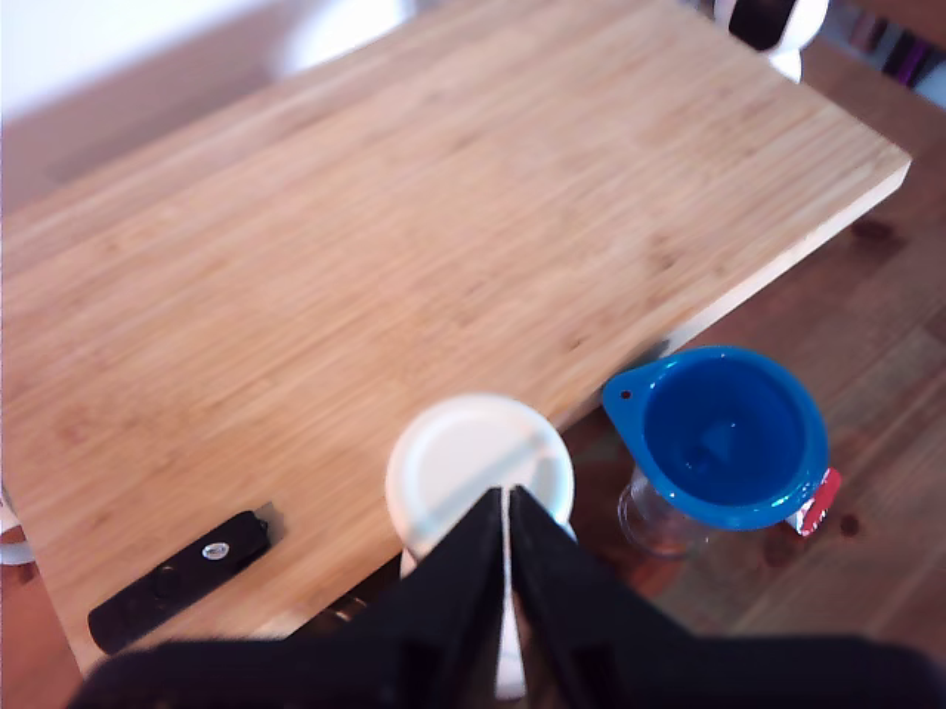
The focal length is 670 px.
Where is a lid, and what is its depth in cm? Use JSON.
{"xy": [475, 443], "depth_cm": 16.4}
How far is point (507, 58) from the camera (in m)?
0.415
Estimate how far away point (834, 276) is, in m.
0.494
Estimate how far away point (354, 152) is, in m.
0.383
